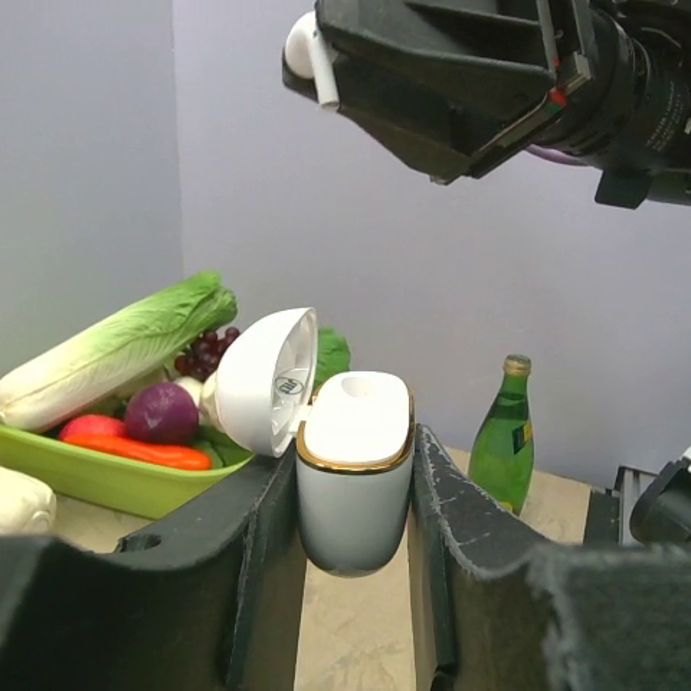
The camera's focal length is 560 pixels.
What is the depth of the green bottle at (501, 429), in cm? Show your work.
True size ≈ 5.4 cm
Edge pixels: (482, 424), (532, 438)
Size in the image = sqrt((532 - 482)^2 + (438 - 424)^2) = 52 px
Depth = focal length * true size / size in the image = 560 * 5.4 / 52 = 58.2 cm
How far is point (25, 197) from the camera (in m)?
0.671
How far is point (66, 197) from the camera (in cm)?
72.2
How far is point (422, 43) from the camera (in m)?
0.173
